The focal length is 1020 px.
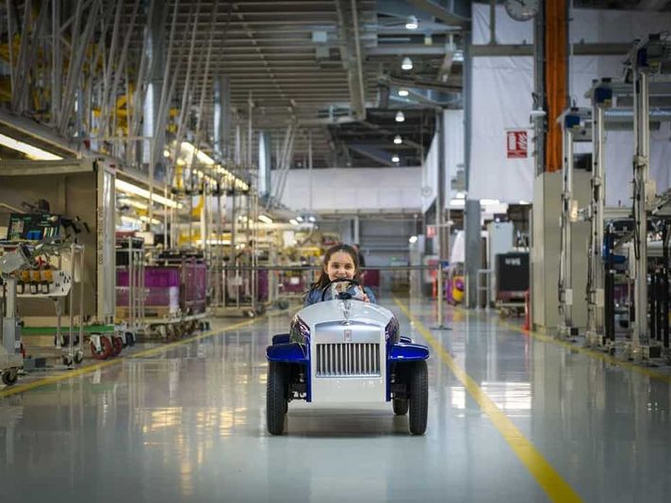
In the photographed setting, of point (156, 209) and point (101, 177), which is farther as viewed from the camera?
point (156, 209)

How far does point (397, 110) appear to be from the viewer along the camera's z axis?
44022mm

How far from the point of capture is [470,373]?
418 inches

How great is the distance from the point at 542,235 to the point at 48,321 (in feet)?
29.8

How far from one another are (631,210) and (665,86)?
82.8 inches

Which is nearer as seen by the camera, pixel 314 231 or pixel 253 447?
pixel 253 447

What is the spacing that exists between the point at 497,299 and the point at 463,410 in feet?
61.6

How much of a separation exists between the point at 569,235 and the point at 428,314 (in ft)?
36.6

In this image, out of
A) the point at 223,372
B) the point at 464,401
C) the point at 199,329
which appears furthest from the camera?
the point at 199,329

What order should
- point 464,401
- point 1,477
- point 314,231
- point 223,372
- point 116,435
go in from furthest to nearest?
1. point 314,231
2. point 223,372
3. point 464,401
4. point 116,435
5. point 1,477

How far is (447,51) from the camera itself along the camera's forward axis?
96.4ft

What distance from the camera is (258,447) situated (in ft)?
19.2

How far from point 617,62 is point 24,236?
56.3 ft

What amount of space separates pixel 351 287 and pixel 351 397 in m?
1.09

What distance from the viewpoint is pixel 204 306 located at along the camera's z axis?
18.6m

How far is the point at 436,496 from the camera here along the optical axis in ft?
14.8

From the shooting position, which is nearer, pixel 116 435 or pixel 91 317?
pixel 116 435

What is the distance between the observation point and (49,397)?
8.49 meters

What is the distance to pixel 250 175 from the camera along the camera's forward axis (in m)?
28.9

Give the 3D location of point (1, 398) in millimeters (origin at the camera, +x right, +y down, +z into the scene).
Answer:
(-2742, 1211, 8370)

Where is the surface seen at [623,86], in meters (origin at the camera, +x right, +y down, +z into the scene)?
(3.84, -2.20, 13.56)

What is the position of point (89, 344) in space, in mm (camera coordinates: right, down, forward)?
(-3161, 1191, 13074)

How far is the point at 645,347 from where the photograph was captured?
1170cm
